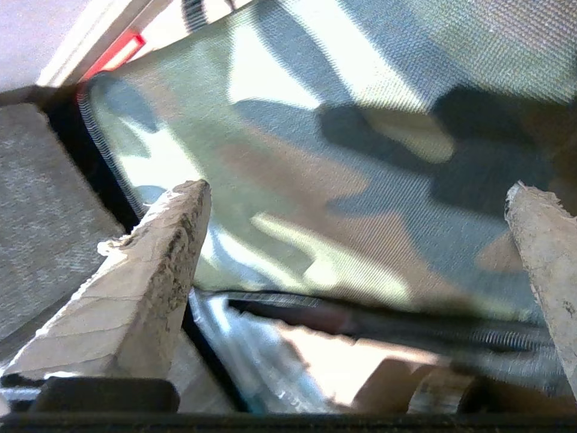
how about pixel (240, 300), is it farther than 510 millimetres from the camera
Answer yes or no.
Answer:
No.
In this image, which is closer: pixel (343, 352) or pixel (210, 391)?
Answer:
Pixel (343, 352).
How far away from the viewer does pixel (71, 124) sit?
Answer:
591 millimetres.
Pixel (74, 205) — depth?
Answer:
569 millimetres.
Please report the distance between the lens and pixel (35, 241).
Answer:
533 millimetres.
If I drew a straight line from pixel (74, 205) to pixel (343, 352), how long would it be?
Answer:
447 millimetres.
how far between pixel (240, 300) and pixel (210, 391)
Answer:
480 millimetres.
